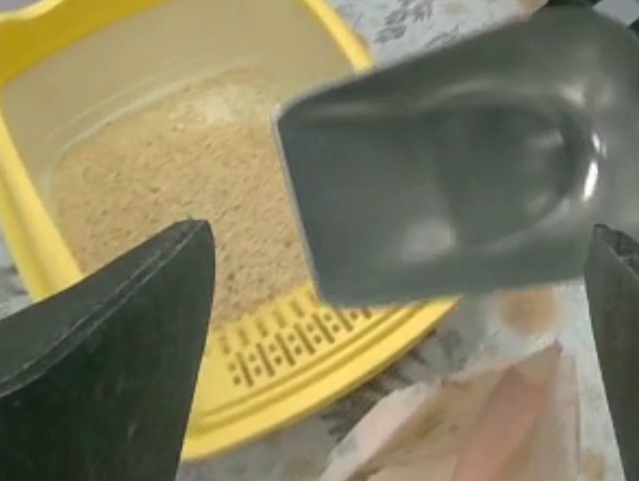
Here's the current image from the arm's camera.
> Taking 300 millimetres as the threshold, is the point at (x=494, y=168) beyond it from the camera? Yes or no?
No.
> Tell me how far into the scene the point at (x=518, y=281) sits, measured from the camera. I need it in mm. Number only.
246
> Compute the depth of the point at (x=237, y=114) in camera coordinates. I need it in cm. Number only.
73.2
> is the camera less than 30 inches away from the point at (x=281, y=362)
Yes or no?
Yes.
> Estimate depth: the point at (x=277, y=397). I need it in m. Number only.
0.514
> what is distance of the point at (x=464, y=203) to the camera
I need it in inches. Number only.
9.7
